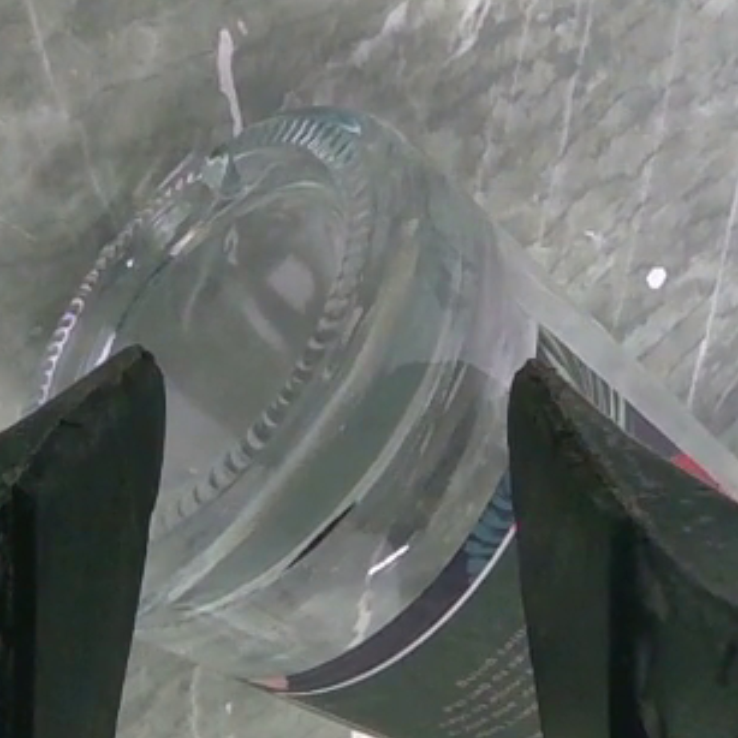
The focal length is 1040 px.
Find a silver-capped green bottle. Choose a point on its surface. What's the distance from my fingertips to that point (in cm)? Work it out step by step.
Where the fingertips would meet: at (337, 371), depth ≈ 14.9 cm
Silver-capped green bottle: at (335, 304), depth ≈ 16.0 cm
Forward = object depth − fingertip depth = 16.0 − 14.9 = 1.1 cm
Right of the fingertips ≈ -0.1 cm
Down from the fingertips ≈ -0.9 cm
Distance = √(forward² + right² + down²) = √(1.1² + (-0.1)² + (-0.9)²) = 1.4 cm
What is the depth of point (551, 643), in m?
0.112
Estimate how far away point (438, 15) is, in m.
0.235
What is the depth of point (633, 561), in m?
0.079
